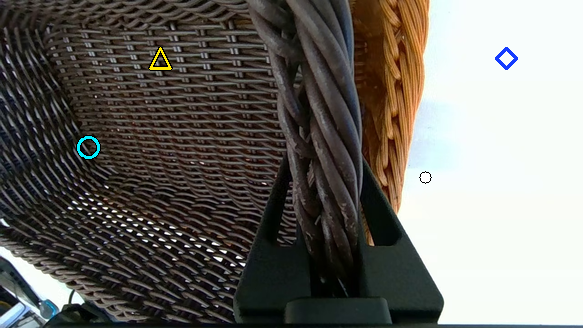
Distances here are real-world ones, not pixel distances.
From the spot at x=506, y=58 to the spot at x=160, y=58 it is 258 millimetres.
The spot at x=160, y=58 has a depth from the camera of 238 millimetres.
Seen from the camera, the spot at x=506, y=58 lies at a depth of 203 millimetres.
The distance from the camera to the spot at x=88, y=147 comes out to 309 millimetres.
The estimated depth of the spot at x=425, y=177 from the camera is 268 millimetres.
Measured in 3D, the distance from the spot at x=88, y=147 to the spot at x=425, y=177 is 341 millimetres.
